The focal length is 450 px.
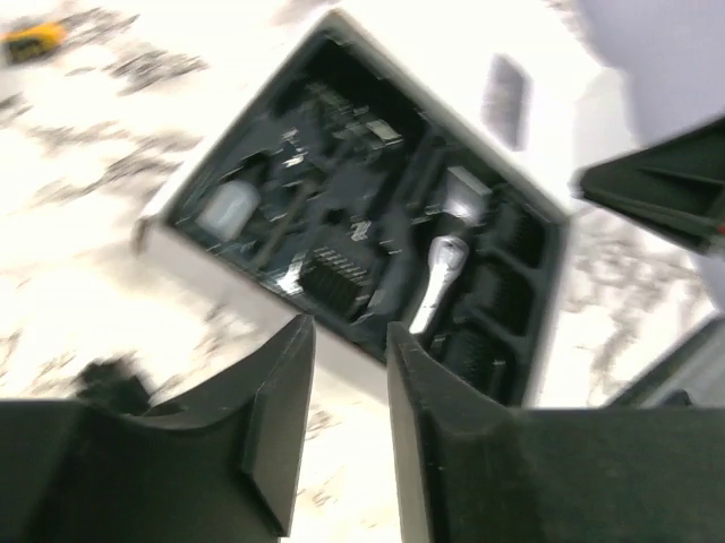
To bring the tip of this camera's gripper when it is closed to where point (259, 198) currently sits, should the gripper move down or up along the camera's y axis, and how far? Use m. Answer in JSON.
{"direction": "up", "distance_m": 0.064}

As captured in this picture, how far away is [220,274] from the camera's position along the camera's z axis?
9.35 inches

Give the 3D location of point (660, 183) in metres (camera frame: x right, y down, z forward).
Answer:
(0.164, -0.052, 0.243)

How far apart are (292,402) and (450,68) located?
0.431m

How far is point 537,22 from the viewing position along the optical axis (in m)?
0.564

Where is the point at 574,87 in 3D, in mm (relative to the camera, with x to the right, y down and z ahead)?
(269, -244, 566)

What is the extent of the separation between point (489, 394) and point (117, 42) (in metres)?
0.347

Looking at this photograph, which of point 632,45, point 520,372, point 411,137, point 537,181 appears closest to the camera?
point 520,372

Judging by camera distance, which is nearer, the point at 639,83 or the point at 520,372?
the point at 520,372

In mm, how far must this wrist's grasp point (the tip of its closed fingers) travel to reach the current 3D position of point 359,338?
115

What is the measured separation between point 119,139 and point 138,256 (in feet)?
0.255

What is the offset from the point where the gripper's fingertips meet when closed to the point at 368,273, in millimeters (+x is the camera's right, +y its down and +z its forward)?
(8, -21, 135)

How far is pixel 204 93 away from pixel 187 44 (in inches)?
1.57

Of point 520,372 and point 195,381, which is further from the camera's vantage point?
point 520,372

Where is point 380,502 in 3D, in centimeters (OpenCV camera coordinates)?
(1.0, 15.1, 29.5)

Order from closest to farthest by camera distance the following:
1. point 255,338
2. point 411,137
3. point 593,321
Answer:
point 255,338 < point 411,137 < point 593,321

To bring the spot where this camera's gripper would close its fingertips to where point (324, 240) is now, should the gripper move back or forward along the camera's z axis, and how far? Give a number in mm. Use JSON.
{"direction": "forward", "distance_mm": 125}

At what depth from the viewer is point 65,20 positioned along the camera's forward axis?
11.05 inches

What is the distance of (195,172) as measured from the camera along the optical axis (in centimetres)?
23.8

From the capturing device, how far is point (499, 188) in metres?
0.367

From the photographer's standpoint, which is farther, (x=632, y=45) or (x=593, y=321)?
(x=632, y=45)

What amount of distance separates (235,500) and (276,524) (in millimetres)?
38

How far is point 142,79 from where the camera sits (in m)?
0.294

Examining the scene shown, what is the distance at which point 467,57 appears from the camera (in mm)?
472

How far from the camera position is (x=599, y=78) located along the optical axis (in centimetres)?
60.4

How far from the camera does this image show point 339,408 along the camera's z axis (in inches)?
11.78
